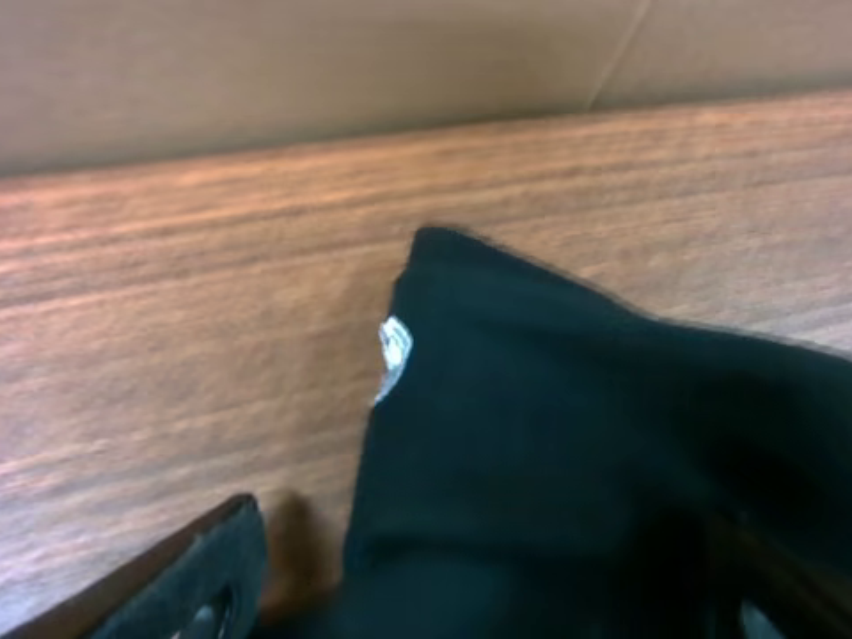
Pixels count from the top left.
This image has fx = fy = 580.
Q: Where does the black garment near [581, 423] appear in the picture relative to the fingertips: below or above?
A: The black garment near [581, 423] appears above the fingertips in the picture.
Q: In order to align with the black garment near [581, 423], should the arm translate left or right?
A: Going by the photo, right.
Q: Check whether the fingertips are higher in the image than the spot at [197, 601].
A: Yes.
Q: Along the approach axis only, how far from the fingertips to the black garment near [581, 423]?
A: Roughly 2.4 centimetres.
